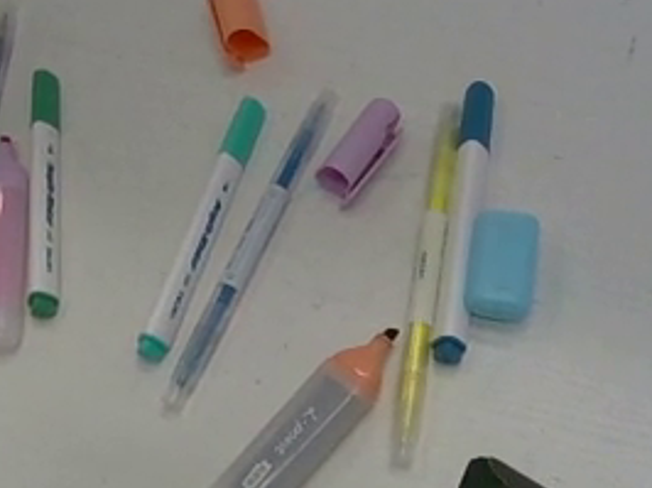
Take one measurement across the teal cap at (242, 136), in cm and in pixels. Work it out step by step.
True span ≈ 2.8 cm
Endpoints: (233, 158), (257, 101)
Span in pixels = √((257 − 233)² + (158 − 101)²) = 62 px
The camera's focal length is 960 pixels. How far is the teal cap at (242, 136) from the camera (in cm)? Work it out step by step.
Depth = focal length × true span / span in pixels = 960 × 2.8 / 62 = 43.4 cm
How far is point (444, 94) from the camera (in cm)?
40.4
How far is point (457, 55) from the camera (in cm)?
41.1
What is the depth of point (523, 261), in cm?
35.2
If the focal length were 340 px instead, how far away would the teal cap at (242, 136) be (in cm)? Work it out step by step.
Depth = focal length × true span / span in pixels = 340 × 2.8 / 62 = 15.4 cm
